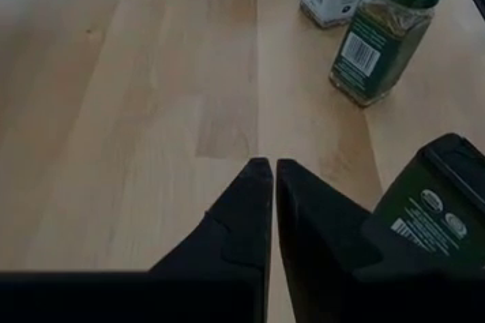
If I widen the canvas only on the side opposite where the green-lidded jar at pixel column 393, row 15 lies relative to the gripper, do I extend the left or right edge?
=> left
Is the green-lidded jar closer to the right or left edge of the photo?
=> right
